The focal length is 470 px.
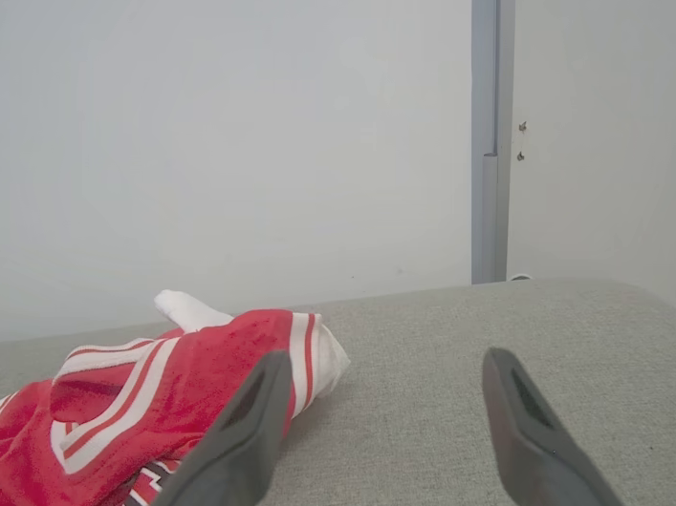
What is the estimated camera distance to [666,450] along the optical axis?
24.2cm

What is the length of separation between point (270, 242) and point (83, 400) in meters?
0.398

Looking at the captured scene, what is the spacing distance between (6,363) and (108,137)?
0.885 feet

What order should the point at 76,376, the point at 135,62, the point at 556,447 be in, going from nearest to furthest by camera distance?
the point at 556,447, the point at 76,376, the point at 135,62

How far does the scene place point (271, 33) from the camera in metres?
0.541

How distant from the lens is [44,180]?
1.929ft

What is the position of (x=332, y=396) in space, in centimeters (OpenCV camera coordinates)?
(-0.4, 9.9, 31.8)

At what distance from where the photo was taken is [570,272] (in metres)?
0.675

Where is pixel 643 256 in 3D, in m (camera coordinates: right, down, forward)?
(0.462, 0.004, 0.673)

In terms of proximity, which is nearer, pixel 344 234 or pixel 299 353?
pixel 299 353

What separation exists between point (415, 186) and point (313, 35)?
0.711 feet

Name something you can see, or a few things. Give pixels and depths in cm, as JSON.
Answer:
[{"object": "garment", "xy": [80, 435], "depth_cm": 23.1}]

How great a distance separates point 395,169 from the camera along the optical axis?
1.992 feet

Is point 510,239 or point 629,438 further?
point 510,239

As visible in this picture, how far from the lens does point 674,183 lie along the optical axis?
632 millimetres

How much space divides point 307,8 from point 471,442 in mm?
481

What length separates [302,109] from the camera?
22.58 inches

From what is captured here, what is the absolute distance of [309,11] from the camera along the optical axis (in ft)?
1.757
